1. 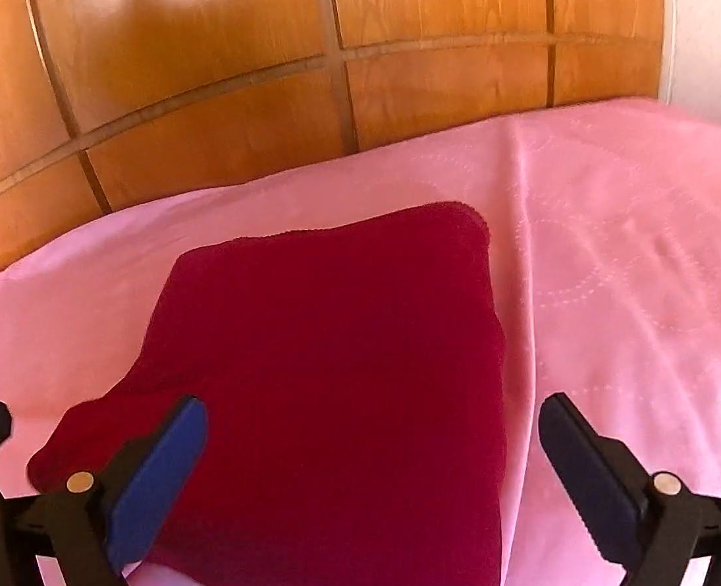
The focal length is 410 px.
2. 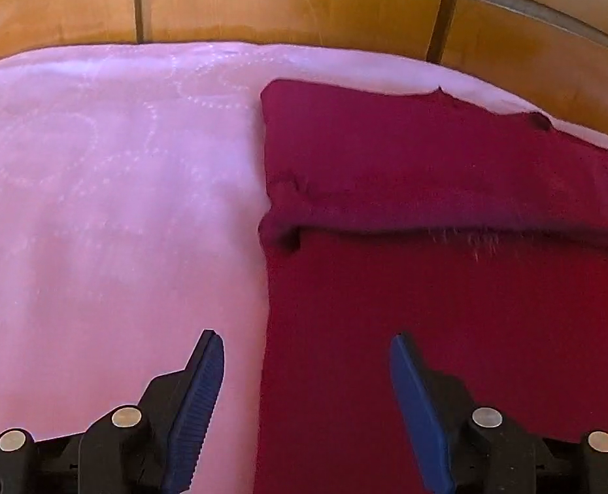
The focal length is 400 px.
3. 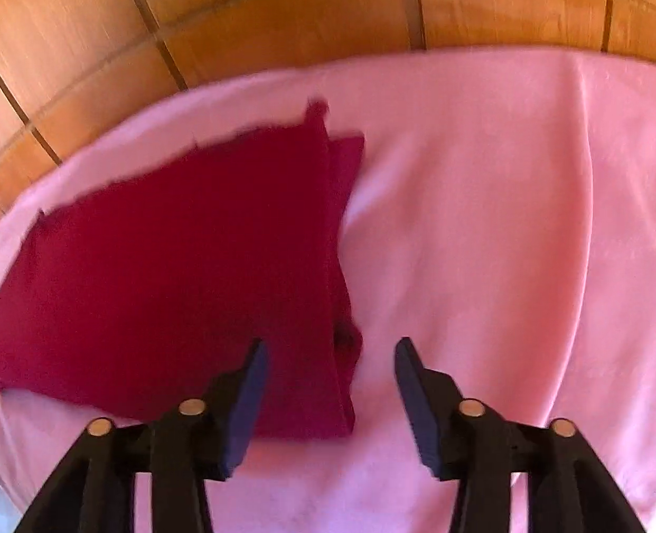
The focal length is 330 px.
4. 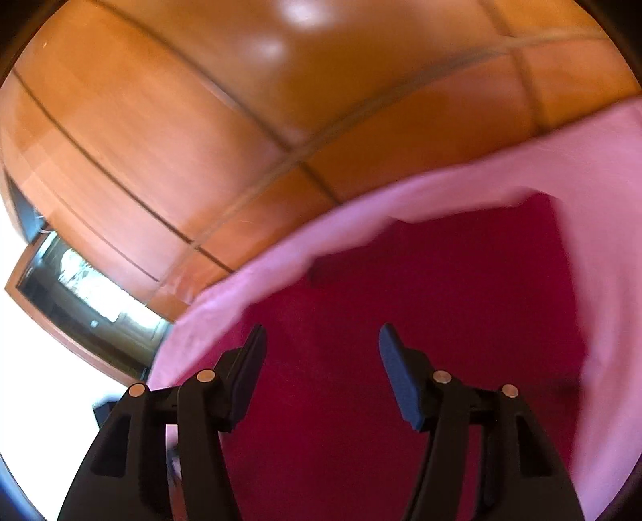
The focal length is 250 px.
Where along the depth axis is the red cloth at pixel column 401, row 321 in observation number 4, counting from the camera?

Its depth is about 0.211 m.

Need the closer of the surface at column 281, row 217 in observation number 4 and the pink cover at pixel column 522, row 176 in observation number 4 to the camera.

The pink cover at pixel column 522, row 176 in observation number 4 is in front.

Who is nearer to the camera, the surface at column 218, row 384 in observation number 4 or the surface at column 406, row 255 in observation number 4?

The surface at column 218, row 384 in observation number 4 is the nearer one.

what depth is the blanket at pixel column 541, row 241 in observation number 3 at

The depth is 0.170 m.

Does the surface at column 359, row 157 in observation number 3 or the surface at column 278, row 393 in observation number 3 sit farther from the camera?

The surface at column 359, row 157 in observation number 3 is the more distant one.

